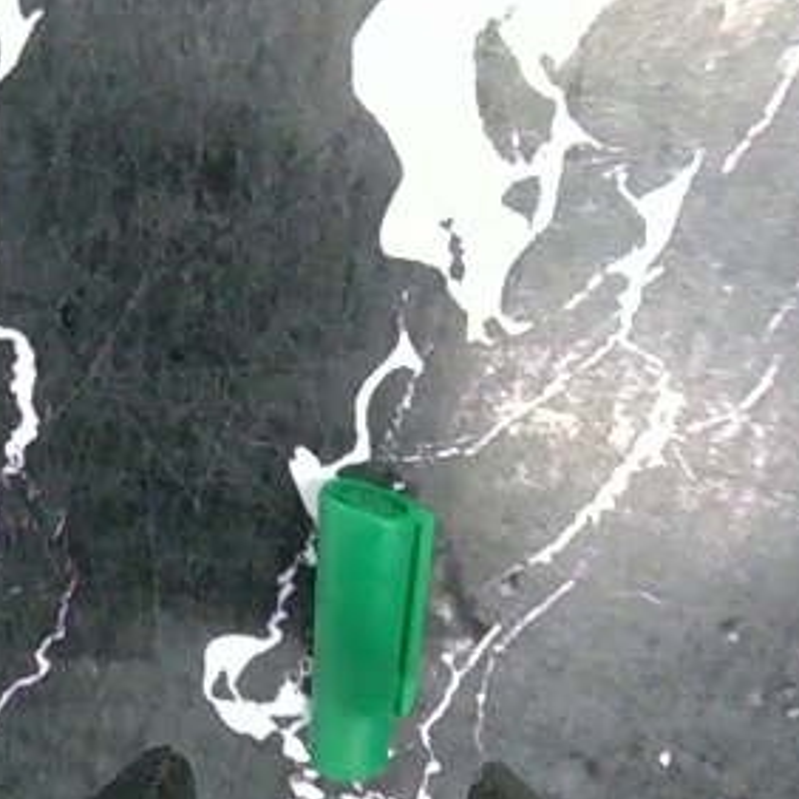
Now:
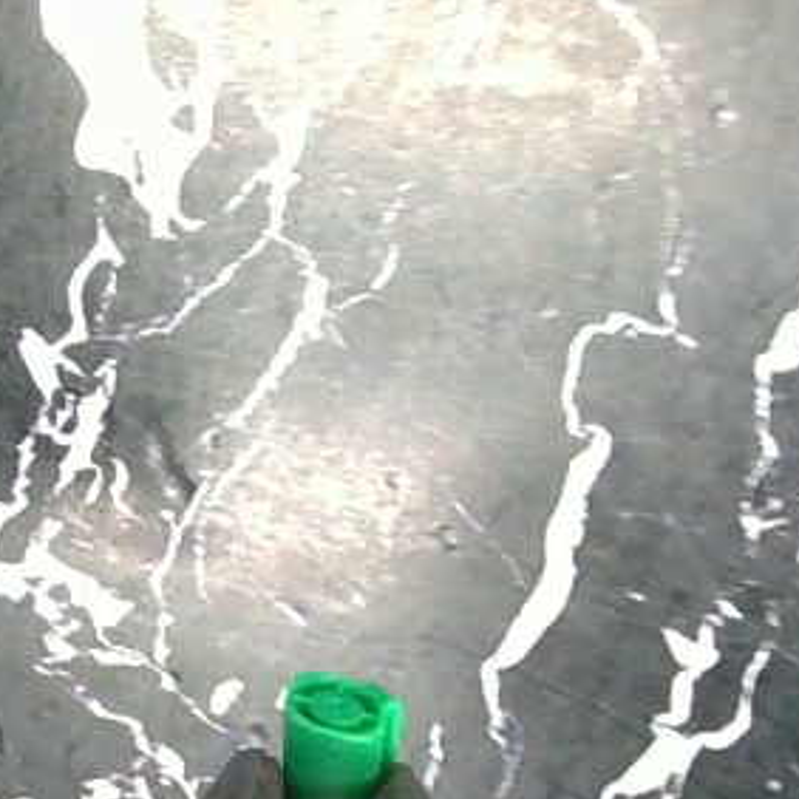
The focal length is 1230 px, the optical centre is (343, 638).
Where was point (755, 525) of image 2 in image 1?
out of view
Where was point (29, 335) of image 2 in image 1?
[302, 454]
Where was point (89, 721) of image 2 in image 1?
out of view
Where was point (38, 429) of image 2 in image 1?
[302, 558]
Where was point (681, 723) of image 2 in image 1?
out of view
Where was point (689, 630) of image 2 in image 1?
out of view
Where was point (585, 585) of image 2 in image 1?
out of view
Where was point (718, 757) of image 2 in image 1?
out of view
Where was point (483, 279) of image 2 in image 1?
out of view
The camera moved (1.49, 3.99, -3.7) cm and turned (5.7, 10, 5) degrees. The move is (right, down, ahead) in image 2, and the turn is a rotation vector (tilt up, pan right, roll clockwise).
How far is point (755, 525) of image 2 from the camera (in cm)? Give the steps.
In image 1: out of view, so can't triangulate
Estimated depth ≈ 23.5 cm
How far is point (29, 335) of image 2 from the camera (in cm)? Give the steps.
In image 1: (302, 454)
Lens distortion: small
Corrected for the turn = (302, 454) rotated by (-5.7, -10, -5) degrees = (74, 589)
Shift in y = 589 - 335 = 254 px
Pixels from centre = 589 - 638 = -49 px
Depth = (focal length · move down - pixels from centre · move ahead) / shift = (1230 · 3.99 - (-49) · (-3.7)) / 254 = (4907.7 - 181.3) / 254 = 4726.4 / 254 = 18.6 cm
